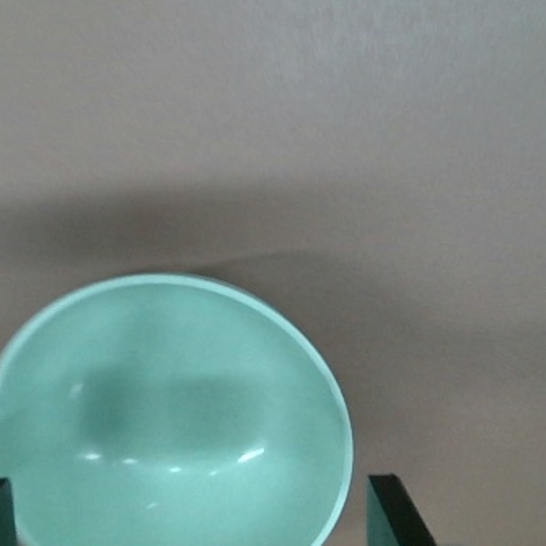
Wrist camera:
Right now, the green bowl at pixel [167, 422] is 4.6 in from the gripper tips.
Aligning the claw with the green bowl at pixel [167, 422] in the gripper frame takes 0.7 in left and 1.0 in down.
